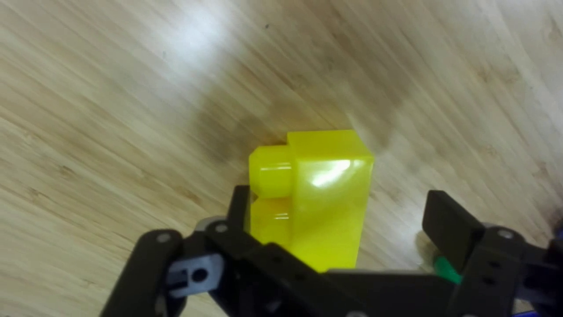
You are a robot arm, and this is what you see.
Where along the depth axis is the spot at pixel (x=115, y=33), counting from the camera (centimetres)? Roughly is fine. 14
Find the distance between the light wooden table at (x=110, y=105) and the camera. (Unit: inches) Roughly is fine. 6
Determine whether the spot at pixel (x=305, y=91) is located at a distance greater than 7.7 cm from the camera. Yes
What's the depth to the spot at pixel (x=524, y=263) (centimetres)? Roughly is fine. 11
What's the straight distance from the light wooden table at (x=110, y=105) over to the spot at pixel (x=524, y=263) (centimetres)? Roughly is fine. 18
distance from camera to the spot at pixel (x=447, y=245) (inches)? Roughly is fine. 5
